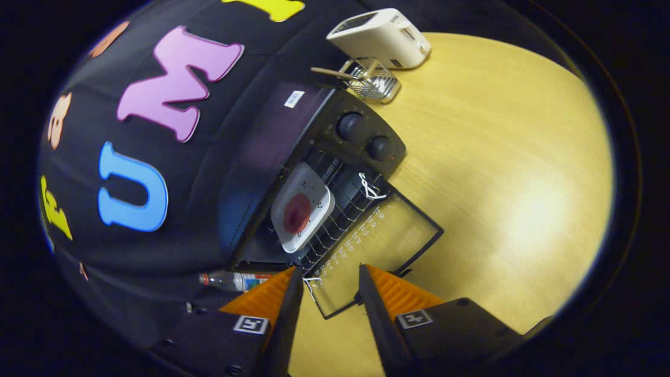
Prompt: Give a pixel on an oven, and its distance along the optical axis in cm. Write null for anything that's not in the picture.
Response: (324, 142), 21.6 cm

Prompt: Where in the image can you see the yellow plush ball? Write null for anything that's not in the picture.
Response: null

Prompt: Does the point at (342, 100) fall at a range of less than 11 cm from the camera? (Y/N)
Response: N.

